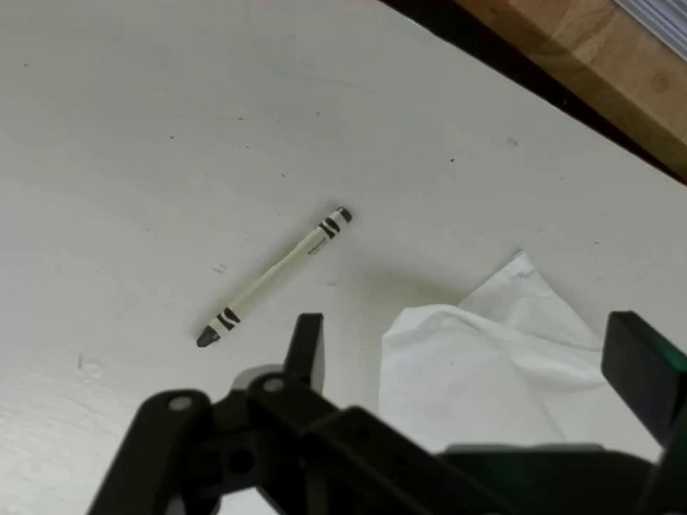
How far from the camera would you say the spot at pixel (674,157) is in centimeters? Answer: The depth is 35.9cm.
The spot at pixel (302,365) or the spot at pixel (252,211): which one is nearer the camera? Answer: That would be the spot at pixel (302,365).
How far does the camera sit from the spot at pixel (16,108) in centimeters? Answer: 22.4cm, roughly.
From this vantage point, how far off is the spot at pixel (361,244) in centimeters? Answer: It's 25.0cm away.
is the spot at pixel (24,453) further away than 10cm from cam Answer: yes
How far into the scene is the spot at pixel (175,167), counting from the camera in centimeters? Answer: It's roughly 23.5cm from the lens.
